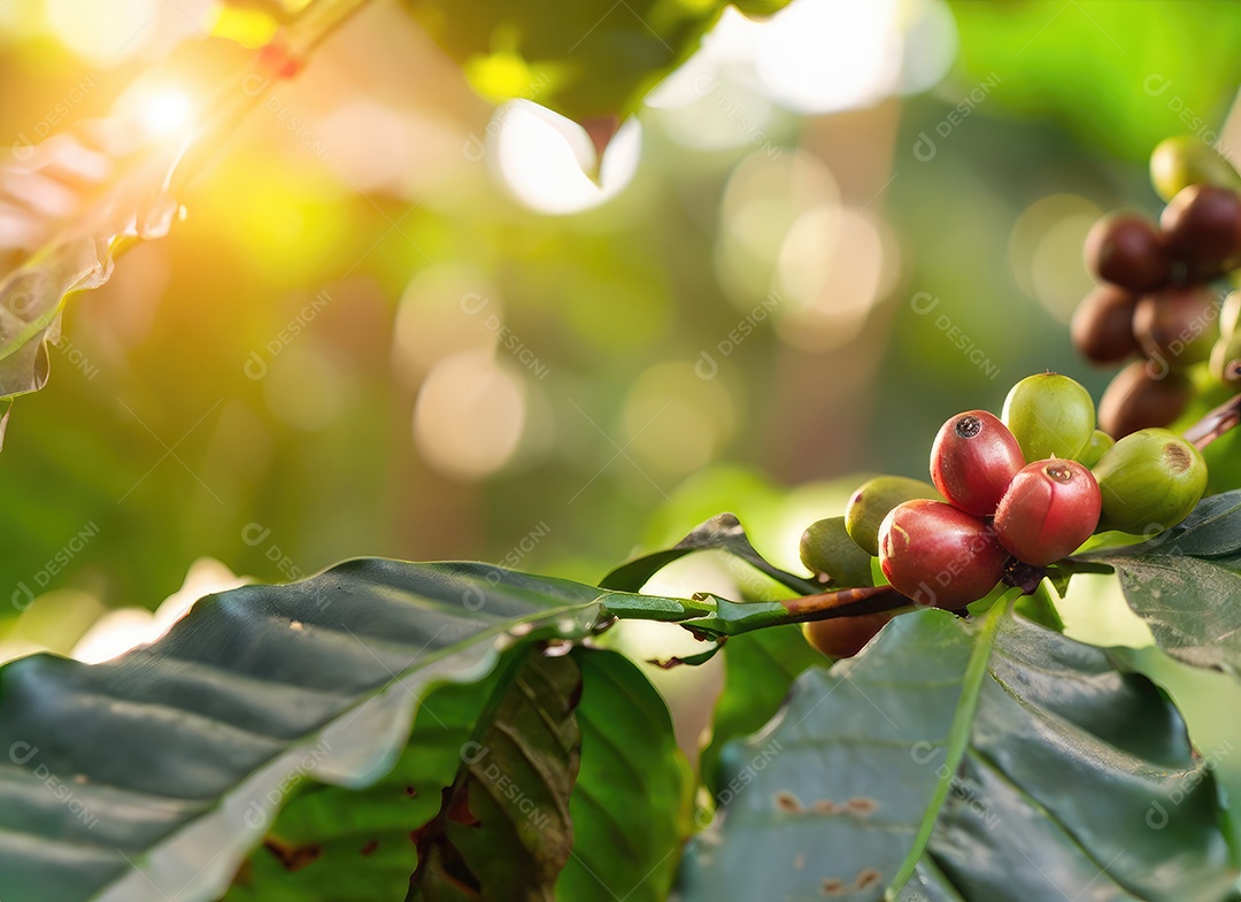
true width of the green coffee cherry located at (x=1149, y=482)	1.2 centimeters
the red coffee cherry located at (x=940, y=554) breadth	1.1 centimeters
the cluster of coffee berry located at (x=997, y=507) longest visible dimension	4.5 centimeters
